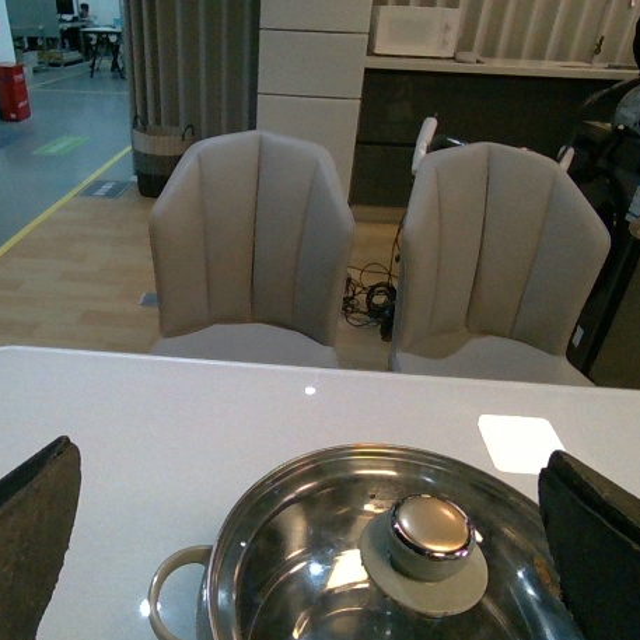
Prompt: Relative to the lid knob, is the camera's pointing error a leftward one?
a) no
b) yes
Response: b) yes

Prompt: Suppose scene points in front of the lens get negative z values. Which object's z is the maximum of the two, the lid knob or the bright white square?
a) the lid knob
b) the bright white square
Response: a) the lid knob

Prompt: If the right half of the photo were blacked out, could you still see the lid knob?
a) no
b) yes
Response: a) no

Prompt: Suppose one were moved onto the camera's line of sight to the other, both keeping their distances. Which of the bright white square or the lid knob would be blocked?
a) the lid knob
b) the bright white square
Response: b) the bright white square

